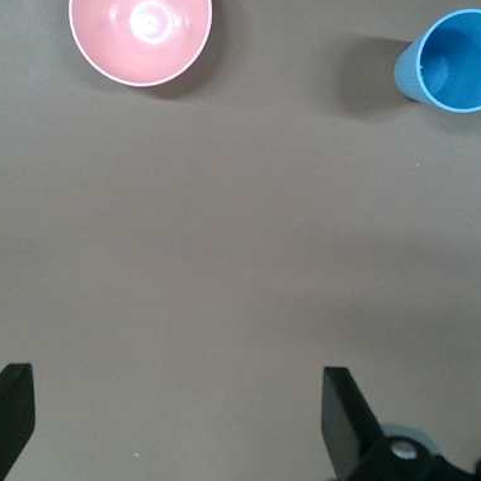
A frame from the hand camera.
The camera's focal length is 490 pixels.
Question: fingers to the bowl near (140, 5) how far
[cm] Tell me briefly.
Answer: 42.7 cm in a straight line.

